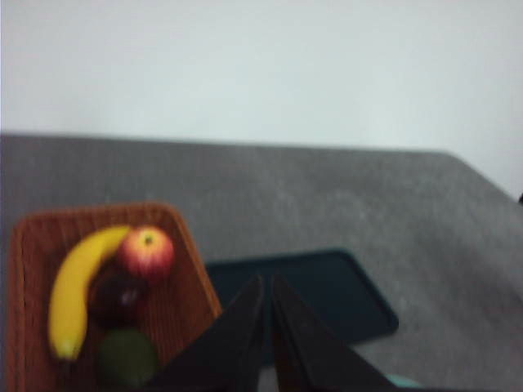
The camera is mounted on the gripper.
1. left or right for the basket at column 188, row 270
Left
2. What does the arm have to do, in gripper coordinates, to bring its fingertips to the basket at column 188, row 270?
Left: 0.098 metres / down: 0.175 metres / forward: 0.291 metres
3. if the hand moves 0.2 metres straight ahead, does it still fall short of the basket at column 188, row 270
Yes
